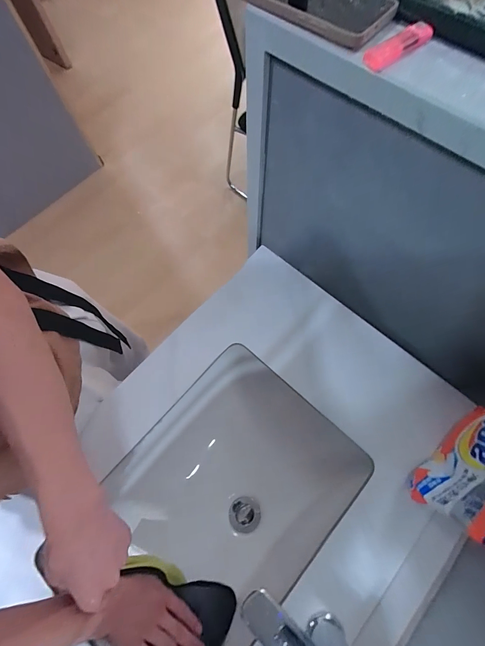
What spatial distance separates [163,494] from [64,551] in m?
0.24

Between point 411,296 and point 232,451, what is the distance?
46.3cm

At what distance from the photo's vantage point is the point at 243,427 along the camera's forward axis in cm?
57.3

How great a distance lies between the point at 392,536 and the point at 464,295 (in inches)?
16.28

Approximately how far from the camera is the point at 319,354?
20.05 inches

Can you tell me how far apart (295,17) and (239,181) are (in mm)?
1269

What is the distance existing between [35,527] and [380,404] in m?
0.56

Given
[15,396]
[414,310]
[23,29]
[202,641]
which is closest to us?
[15,396]

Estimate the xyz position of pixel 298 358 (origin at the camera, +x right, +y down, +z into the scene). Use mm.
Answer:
(98, 62, 510)

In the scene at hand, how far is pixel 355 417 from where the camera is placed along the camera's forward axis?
47.5 centimetres

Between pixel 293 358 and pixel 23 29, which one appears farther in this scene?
pixel 23 29

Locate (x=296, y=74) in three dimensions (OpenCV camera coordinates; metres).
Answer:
(0.069, -0.314, 0.370)

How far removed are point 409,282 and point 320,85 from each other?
14.21 inches

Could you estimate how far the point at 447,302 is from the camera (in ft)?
1.80

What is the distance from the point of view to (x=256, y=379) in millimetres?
557

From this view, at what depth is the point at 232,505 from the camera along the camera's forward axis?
21.99 inches

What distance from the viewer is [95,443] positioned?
52.9cm

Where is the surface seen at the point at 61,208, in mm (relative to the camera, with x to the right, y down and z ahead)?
(-937, -592, 1520)

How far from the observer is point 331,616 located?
1.279 feet

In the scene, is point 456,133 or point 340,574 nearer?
point 456,133

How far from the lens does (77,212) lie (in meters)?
1.52

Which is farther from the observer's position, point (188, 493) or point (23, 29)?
point (23, 29)

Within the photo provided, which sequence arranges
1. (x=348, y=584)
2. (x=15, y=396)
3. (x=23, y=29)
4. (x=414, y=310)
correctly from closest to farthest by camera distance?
(x=15, y=396) → (x=348, y=584) → (x=414, y=310) → (x=23, y=29)
